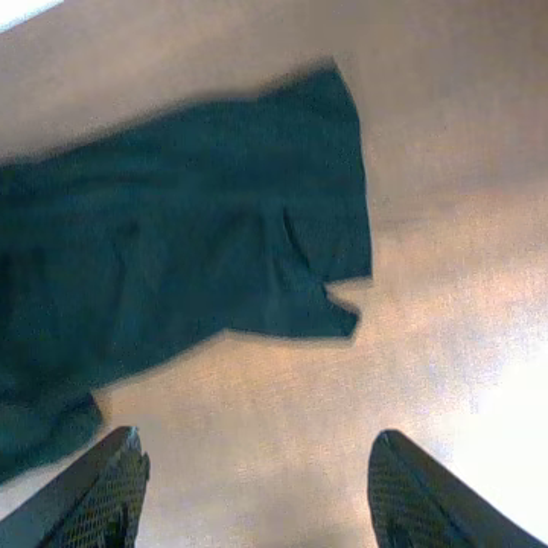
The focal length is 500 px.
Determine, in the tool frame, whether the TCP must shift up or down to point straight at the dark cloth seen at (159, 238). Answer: down
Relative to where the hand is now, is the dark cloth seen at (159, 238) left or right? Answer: left
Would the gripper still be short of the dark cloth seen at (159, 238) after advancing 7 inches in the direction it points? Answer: yes
